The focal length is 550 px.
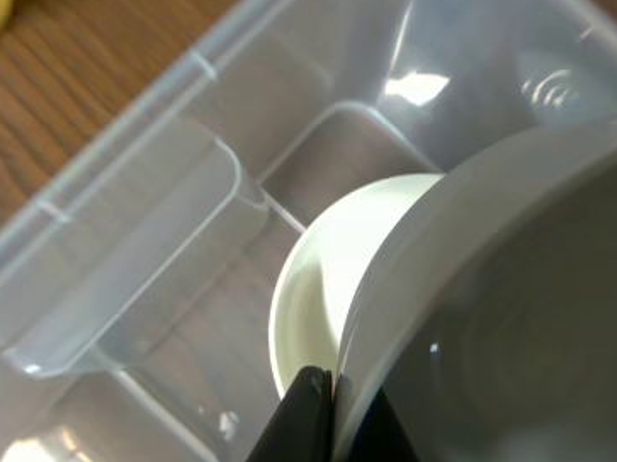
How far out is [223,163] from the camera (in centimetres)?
17.3

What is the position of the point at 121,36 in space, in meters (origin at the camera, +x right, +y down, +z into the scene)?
(-0.093, -0.097, 0.275)

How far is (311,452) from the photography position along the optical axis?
0.222 feet

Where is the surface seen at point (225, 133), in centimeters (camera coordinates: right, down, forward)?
(-2.6, -3.1, 17.3)

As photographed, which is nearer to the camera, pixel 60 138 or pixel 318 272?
pixel 318 272

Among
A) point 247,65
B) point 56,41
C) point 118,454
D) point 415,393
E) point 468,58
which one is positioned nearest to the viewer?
point 415,393

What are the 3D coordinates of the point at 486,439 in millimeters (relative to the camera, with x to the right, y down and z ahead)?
(42, 49, 129)

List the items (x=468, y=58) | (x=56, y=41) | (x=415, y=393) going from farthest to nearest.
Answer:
(x=56, y=41)
(x=468, y=58)
(x=415, y=393)

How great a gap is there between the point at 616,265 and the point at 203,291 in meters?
0.19

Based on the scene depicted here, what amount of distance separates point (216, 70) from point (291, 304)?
102mm

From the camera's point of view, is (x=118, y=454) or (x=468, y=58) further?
(x=118, y=454)

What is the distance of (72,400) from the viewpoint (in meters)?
0.25

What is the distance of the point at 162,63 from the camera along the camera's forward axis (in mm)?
275

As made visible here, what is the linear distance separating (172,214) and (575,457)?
0.13 m

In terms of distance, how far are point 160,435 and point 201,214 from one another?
0.13m

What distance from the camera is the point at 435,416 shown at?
126 millimetres

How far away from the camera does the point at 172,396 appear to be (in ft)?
0.84

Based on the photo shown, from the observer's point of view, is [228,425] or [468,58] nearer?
[468,58]

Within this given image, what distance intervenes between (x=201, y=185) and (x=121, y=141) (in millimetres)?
39

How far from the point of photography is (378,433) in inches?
2.80

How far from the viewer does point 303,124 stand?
258mm

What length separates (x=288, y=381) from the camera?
20.6 centimetres

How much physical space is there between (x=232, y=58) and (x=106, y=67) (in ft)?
0.53
